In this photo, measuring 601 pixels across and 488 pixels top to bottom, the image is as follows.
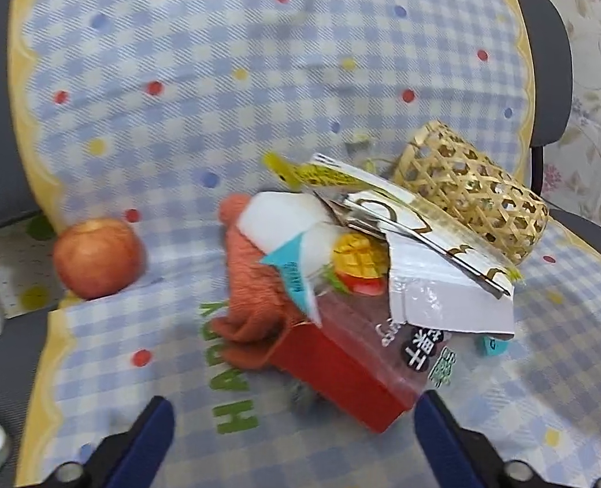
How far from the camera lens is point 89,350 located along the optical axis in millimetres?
224

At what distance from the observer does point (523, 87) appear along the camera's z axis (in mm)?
372

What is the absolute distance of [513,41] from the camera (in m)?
0.350

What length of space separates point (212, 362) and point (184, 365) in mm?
20

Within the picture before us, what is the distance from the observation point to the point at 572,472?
0.411 feet

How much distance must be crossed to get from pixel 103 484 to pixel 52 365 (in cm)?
21.5

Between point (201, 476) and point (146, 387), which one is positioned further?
point (146, 387)

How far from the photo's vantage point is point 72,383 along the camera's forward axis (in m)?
0.197

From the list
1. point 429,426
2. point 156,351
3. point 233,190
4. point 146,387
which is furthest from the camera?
point 233,190

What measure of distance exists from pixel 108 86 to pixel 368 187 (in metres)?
0.225

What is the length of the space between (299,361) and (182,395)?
80 mm

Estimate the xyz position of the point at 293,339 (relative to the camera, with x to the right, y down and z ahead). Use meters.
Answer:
(-0.003, 0.046, 0.168)

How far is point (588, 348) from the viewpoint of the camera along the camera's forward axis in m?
0.206

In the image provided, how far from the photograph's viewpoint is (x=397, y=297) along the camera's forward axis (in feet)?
0.601

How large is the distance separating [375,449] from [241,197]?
20.5 cm

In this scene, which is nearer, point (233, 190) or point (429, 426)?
point (429, 426)

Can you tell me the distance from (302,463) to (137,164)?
0.268 meters

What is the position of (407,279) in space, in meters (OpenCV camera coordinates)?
(0.058, 0.018, 0.186)

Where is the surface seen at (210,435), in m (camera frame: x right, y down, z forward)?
(-0.049, 0.100, 0.165)

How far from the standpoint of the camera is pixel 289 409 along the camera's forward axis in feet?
0.576

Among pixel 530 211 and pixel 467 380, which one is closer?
pixel 467 380

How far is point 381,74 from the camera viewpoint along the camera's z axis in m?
0.328

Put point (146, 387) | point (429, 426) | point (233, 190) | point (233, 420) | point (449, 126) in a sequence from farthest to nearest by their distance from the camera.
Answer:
point (449, 126), point (233, 190), point (146, 387), point (233, 420), point (429, 426)
